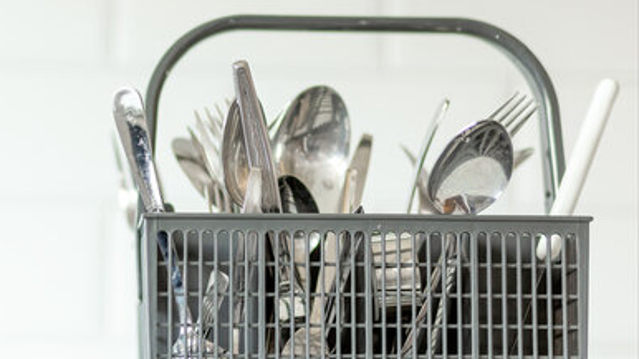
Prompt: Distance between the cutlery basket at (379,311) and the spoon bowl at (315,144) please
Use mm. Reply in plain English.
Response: Straight-line distance, the cutlery basket at (379,311) to the spoon bowl at (315,144): 144 millimetres.

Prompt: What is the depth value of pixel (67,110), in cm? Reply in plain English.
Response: From the viewpoint of this photo, pixel (67,110) is 156.9 centimetres away.

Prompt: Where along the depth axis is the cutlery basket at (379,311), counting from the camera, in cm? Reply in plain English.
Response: The cutlery basket at (379,311) has a depth from the camera of 111.1 centimetres.

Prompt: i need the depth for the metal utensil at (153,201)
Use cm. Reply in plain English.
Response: Measured from the camera, the metal utensil at (153,201) is 113.7 centimetres away.

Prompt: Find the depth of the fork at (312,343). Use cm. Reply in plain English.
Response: The fork at (312,343) is at a depth of 110.3 centimetres.

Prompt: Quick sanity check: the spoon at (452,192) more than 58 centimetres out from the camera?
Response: yes

